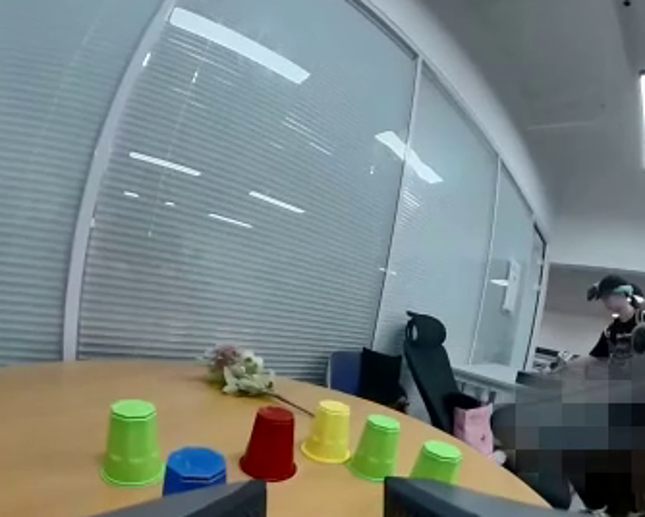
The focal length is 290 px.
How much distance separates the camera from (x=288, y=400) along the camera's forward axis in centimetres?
58.9

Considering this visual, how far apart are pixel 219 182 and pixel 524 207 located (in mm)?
2890

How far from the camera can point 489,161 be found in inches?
81.21

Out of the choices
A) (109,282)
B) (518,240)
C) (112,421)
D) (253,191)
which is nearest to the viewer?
(112,421)

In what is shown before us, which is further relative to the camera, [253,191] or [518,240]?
[518,240]

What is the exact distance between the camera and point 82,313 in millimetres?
625

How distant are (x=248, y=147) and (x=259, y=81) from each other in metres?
0.249

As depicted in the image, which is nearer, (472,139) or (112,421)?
(112,421)

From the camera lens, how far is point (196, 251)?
82.4 centimetres

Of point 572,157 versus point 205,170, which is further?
point 572,157

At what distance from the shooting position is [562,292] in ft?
11.451

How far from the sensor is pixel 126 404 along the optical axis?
24.9cm

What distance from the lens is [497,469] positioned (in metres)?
0.357

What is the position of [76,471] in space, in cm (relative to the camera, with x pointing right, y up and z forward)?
(-26.9, -20.2, 20.0)

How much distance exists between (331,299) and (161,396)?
2.400 feet

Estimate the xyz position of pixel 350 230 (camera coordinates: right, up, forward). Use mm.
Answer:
(109, 113, 1180)

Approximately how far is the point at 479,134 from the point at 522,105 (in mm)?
1160

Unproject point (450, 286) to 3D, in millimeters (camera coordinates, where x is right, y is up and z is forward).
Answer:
(770, -143, 1671)

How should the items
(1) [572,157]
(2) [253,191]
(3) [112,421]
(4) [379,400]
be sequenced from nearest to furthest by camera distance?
(3) [112,421] → (2) [253,191] → (4) [379,400] → (1) [572,157]

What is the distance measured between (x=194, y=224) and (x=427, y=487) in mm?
869

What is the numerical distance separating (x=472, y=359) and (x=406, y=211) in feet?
4.210

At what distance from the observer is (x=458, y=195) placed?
1.735 meters

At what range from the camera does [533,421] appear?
0.109m
